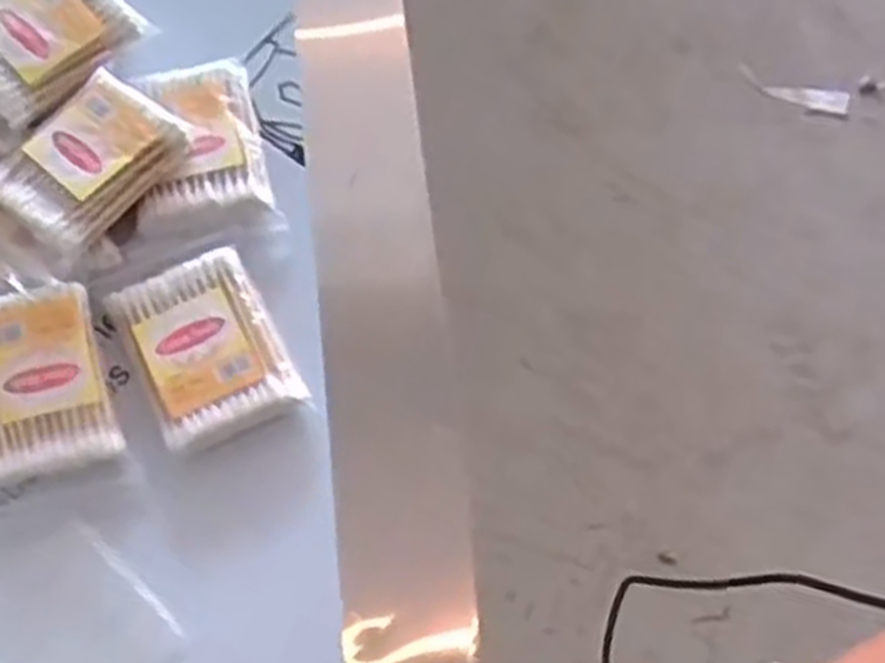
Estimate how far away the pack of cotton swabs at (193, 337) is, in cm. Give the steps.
Edges: (168, 268), (241, 432)
True size ~ 7.2 cm
Apparent size = sqrt((241 - 168)**2 + (432 - 268)**2) = 180 px
Focal length ~ 1090 px
Depth = focal length * true size / apparent size = 1090 * 7.2 / 180 = 43.6 cm
